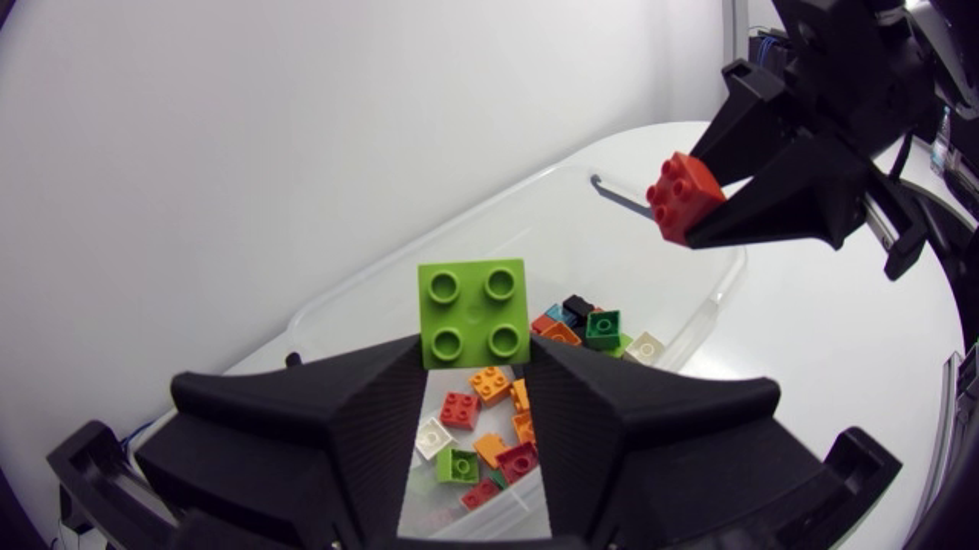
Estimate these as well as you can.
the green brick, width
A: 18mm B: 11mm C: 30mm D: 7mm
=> C
